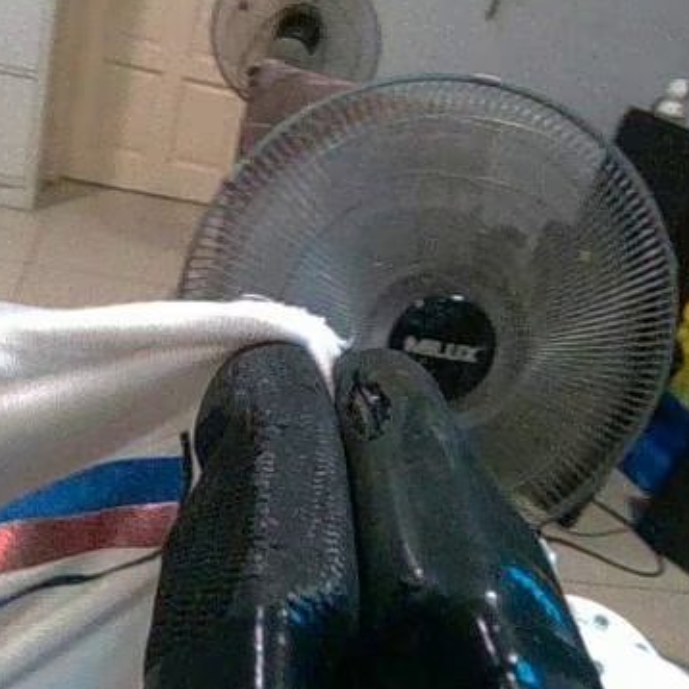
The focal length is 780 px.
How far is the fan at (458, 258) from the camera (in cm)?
69.6
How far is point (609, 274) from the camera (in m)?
0.669
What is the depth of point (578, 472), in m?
0.711
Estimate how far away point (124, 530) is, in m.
0.113
